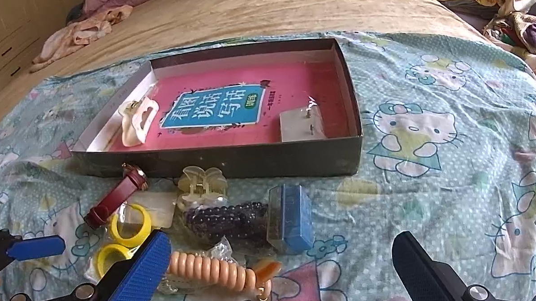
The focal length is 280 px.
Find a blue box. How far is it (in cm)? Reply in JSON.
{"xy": [290, 218], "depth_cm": 18.2}
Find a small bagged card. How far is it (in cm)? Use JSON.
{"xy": [300, 125], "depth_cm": 26.4}
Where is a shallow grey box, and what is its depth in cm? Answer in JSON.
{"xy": [218, 162], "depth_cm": 22.5}
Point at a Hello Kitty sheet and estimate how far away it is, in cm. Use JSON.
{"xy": [440, 177], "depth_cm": 21.1}
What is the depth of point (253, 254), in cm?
19.2
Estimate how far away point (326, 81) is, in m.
0.342
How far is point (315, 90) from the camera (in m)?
0.326
